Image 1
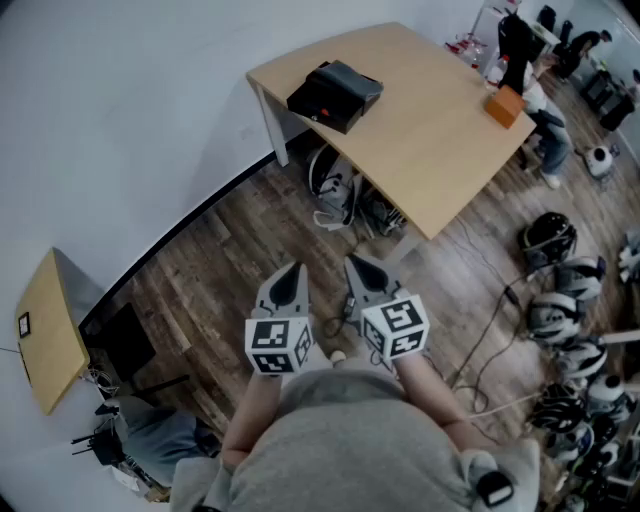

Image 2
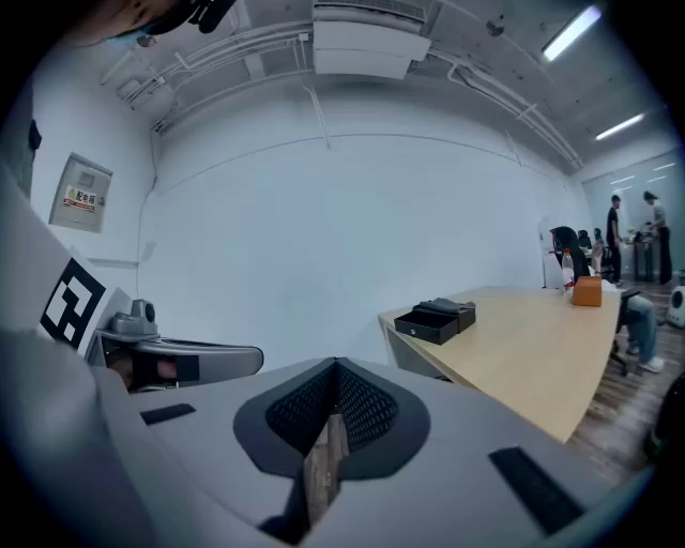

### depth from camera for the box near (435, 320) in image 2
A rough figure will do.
about 0.60 metres

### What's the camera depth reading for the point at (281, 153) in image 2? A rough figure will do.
about 1.02 metres

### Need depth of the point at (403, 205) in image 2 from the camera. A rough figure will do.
about 1.05 metres

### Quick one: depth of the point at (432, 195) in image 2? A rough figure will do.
about 1.07 metres

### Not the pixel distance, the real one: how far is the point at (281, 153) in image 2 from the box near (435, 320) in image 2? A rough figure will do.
about 1.46 metres

